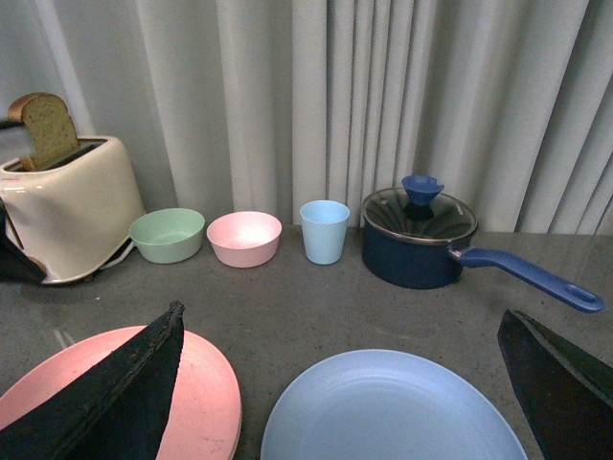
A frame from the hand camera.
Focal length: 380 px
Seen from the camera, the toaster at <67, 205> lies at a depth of twenty inches.
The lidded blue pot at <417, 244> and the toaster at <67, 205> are eighteen inches apart.
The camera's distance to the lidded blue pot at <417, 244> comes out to twenty inches.
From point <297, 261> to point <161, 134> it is thirteen inches.
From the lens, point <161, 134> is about twenty-six inches away.
